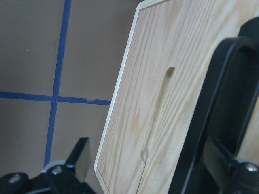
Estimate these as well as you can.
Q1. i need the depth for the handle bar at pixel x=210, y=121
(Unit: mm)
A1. Approximately 132 millimetres.

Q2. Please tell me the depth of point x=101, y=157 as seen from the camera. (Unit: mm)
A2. Approximately 359 millimetres.

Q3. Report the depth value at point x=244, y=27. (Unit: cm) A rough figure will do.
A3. Approximately 15 centimetres.

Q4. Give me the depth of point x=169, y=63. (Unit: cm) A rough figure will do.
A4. Approximately 23 centimetres.

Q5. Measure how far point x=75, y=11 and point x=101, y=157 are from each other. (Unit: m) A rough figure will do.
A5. Approximately 0.26 metres.

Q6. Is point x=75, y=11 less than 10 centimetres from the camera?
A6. No.

